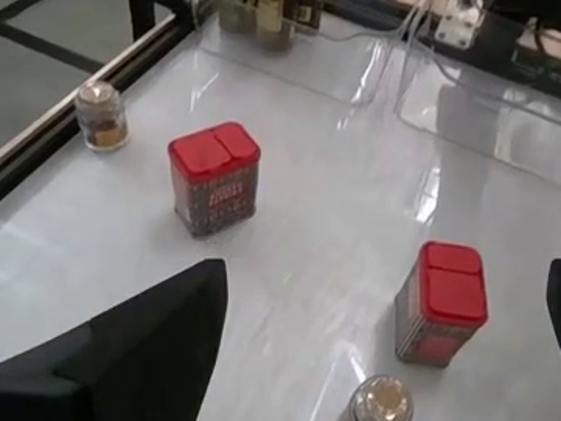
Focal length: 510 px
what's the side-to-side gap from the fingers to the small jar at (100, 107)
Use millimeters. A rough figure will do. Probably 233 mm left.
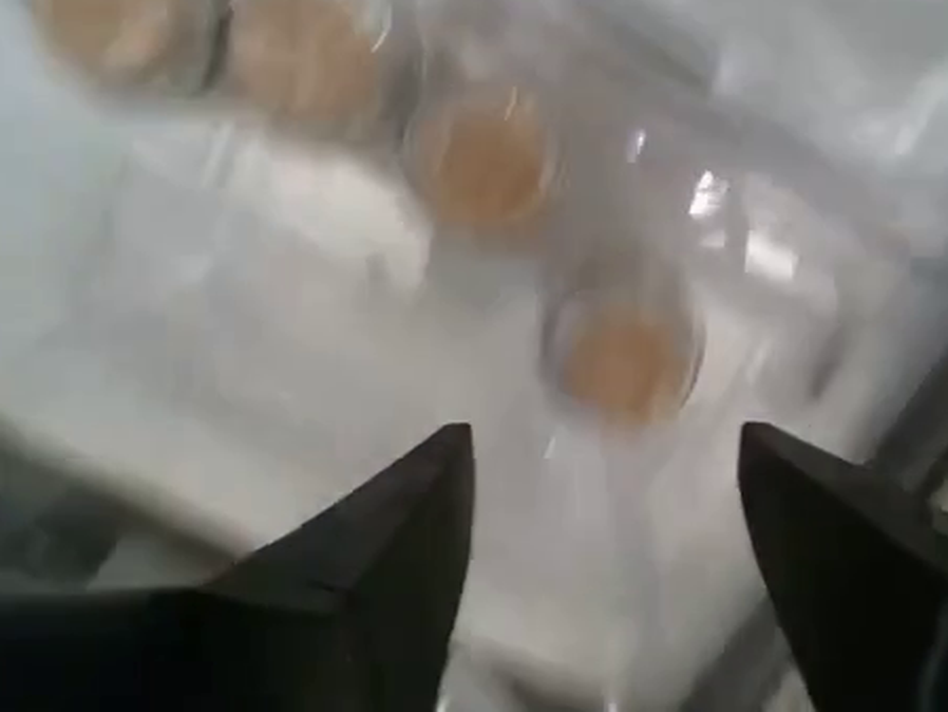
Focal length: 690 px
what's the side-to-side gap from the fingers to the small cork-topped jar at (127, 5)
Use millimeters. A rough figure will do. Probably 95 mm left.
